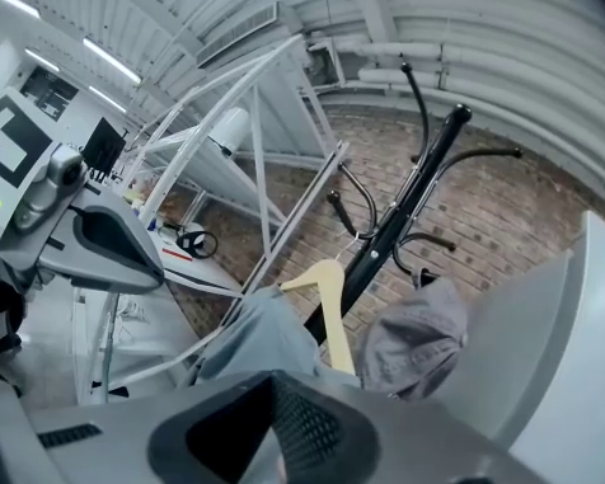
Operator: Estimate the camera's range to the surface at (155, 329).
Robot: It's roughly 72.1 centimetres from the lens.
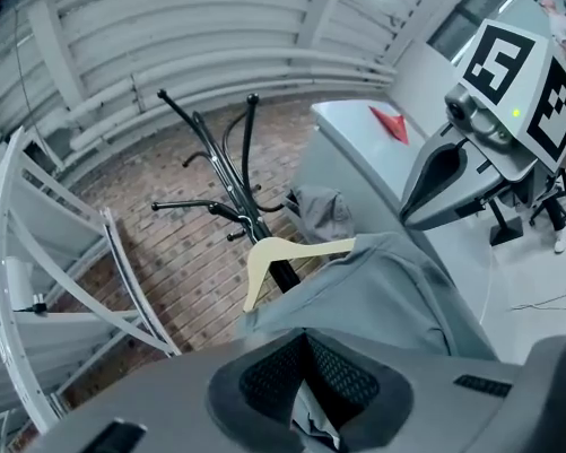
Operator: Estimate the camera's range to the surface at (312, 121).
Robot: It's roughly 140.7 centimetres from the lens.
